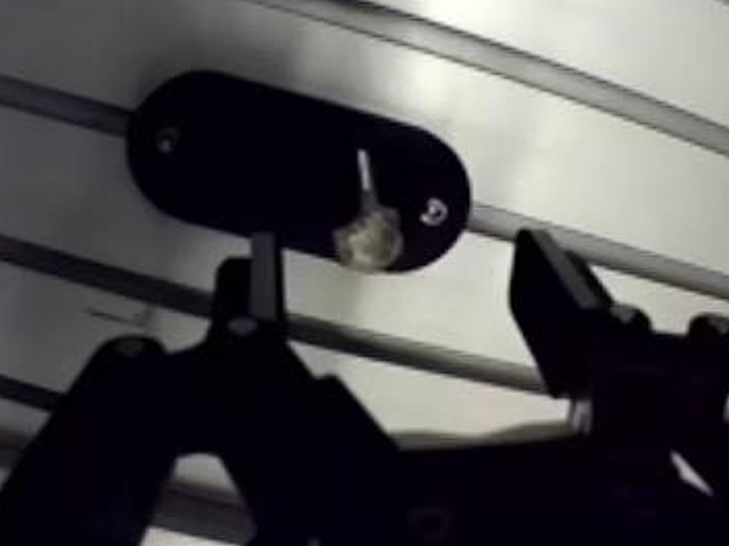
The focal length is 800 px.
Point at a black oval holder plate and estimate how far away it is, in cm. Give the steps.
Position in the image: (244, 148)
Edge pixels: (130, 127), (465, 218)
Size in pixels = √((465 − 130)² + (218 − 127)²) = 347 px
Physical size ≈ 10.3 cm
Distance from the camera = focal length × physical size ÷ size in pixels = 800 × 10.3 ÷ 347 = 23.7 cm
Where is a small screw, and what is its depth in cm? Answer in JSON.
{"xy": [433, 216], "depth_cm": 23.7}
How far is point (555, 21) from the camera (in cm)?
23.4
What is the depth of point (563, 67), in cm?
23.8
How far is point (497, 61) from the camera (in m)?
0.243
